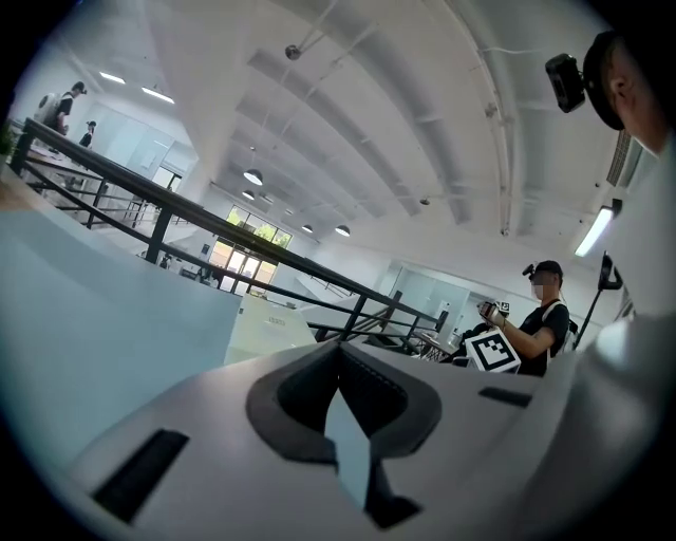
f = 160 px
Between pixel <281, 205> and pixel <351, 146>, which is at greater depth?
Pixel <281, 205>.
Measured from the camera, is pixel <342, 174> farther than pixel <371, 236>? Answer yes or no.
No.
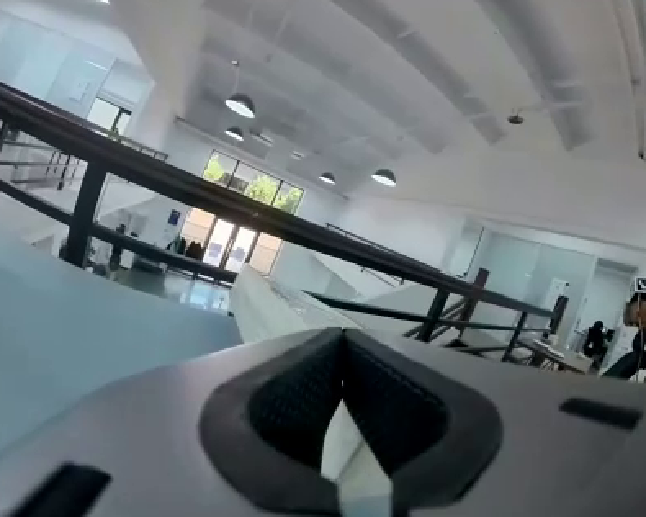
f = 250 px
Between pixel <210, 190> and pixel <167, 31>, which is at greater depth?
Pixel <167, 31>.
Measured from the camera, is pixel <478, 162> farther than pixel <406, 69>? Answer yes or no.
Yes.
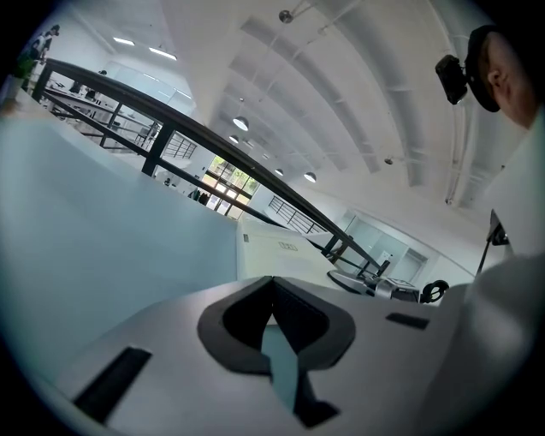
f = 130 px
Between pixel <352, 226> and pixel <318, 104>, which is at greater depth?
Pixel <352, 226>.
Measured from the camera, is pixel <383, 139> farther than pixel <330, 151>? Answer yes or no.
No.
